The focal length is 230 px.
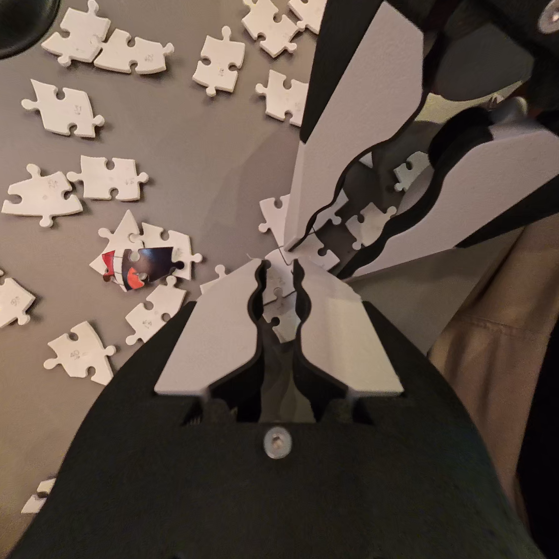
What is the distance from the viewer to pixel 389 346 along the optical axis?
7.5cm

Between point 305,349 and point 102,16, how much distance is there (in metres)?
0.22

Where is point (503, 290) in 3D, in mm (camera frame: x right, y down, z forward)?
(180, 9, 189)

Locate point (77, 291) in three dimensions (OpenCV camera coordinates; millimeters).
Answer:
(-118, 7, 137)

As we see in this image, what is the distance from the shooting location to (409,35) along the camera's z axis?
62mm

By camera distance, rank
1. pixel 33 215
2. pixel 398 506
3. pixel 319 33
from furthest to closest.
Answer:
pixel 33 215, pixel 319 33, pixel 398 506

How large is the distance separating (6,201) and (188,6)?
15.7 centimetres

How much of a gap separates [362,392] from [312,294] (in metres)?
0.04

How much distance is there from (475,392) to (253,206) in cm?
21.3

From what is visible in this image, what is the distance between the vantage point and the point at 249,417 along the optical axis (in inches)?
5.74

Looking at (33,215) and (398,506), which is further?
(33,215)

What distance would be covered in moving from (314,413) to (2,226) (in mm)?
213

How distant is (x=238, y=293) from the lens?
0.10m

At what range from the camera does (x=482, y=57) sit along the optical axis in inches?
2.96

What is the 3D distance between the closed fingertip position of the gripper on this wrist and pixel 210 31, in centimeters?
15.0

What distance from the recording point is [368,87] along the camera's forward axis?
72 mm

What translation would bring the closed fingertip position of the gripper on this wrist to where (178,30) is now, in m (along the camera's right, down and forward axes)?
(-0.062, -0.142, 0.001)

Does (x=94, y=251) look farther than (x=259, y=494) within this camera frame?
Yes

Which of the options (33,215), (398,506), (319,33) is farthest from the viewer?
(33,215)

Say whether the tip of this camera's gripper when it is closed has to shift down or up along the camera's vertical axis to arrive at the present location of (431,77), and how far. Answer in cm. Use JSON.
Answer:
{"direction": "up", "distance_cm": 6.3}

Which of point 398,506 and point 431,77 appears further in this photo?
point 431,77

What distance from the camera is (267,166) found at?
5.87 inches

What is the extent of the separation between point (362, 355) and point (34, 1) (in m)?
0.24

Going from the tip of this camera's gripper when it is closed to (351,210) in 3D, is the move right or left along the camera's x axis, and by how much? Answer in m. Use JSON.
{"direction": "right", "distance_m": 0.047}

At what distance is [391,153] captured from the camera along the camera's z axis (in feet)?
0.52

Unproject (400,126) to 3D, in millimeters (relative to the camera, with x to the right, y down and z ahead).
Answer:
(40, -50, 76)

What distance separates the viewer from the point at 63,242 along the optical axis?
5.36 inches
